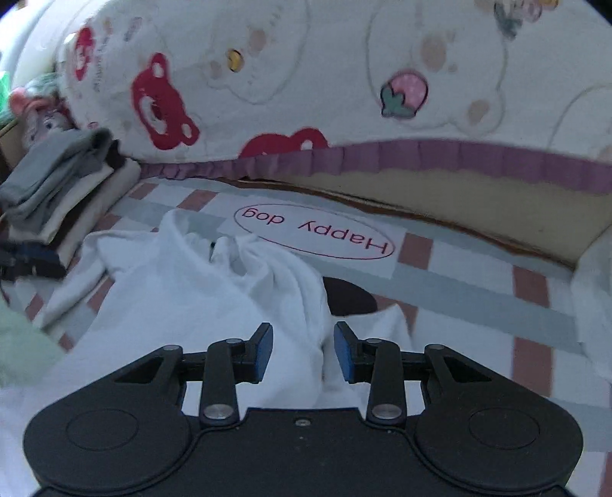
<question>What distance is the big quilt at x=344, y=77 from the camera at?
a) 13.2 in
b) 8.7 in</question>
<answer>a</answer>
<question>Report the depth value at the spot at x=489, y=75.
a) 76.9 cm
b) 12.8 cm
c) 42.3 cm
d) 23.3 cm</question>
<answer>d</answer>
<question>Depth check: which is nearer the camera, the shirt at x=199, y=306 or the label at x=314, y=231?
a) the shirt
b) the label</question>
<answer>a</answer>
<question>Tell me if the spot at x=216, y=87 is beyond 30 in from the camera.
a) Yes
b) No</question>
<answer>b</answer>
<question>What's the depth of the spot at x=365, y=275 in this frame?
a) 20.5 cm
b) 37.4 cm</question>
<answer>b</answer>
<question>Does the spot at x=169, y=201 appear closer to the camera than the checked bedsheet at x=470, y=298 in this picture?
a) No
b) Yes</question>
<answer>a</answer>
